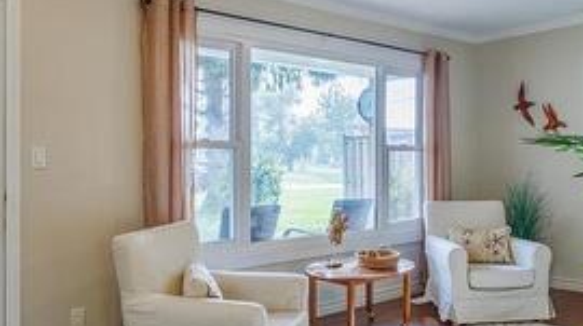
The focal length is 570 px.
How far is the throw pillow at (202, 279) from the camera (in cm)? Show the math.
Opposite edges: (181, 292), (222, 292)
Actual span ≈ 19.5 cm
Span in the image = 222 − 181 = 41 px
Depth = focal length × actual span ÷ span in the image = 570 × 19.5 ÷ 41 = 271.1 cm
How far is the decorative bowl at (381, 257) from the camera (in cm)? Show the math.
Opposite edges: (357, 259), (399, 259)
Actual span ≈ 27.7 cm
Span in the image = 399 − 357 = 42 px
Depth = focal length × actual span ÷ span in the image = 570 × 27.7 ÷ 42 = 375.9 cm
